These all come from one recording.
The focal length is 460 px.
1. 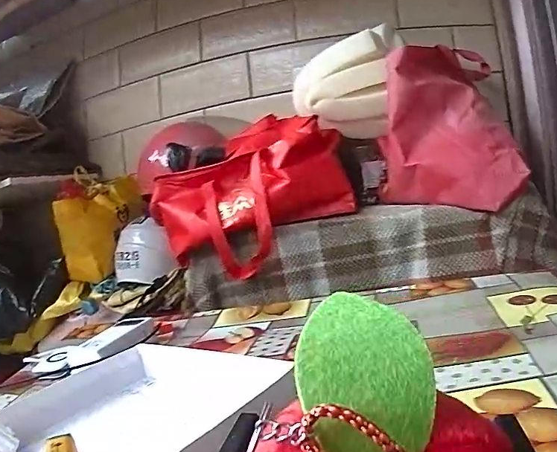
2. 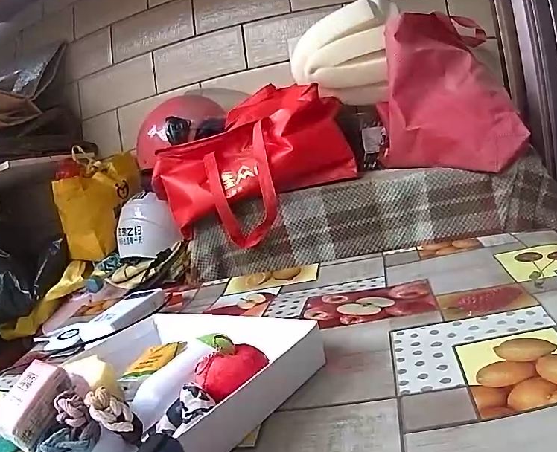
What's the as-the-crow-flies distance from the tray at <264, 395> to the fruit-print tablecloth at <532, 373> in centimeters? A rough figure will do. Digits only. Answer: 21
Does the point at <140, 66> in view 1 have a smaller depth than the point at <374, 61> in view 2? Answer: No.
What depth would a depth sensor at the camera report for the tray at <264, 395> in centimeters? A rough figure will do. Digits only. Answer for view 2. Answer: 34
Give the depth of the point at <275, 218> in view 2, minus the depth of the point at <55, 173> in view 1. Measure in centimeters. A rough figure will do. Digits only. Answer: -23
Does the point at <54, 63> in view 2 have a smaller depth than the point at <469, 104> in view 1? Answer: No.
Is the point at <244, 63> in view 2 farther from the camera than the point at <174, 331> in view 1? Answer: Yes.
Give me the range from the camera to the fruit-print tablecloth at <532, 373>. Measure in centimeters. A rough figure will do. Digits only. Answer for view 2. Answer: 30
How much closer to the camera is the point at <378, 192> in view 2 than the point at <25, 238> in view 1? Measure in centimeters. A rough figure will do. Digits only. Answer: 47
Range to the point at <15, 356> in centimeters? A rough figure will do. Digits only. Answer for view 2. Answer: 121
